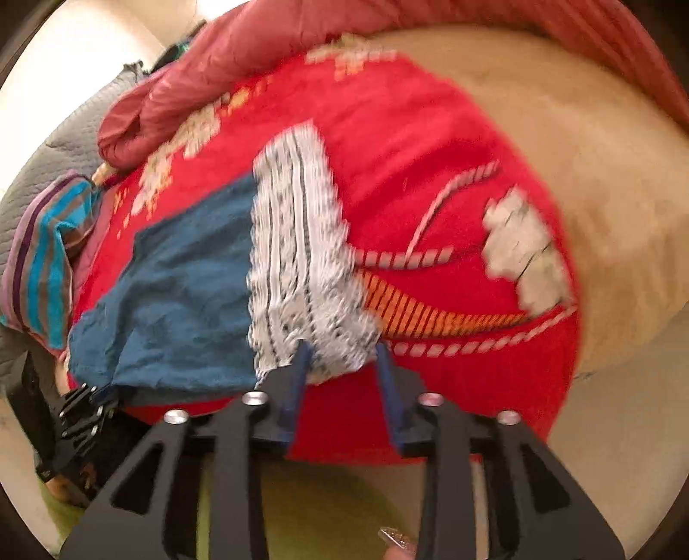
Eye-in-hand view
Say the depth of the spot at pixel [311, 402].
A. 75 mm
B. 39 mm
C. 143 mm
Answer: C
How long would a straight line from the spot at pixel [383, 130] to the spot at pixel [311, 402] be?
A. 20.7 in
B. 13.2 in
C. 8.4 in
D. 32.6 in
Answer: C
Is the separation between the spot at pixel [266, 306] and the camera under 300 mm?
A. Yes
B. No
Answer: A
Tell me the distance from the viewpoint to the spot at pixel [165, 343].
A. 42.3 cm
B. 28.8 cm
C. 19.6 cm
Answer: C
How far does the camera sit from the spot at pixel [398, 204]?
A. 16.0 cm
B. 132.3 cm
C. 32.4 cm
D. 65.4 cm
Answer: A
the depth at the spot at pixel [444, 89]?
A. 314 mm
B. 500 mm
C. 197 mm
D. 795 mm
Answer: C
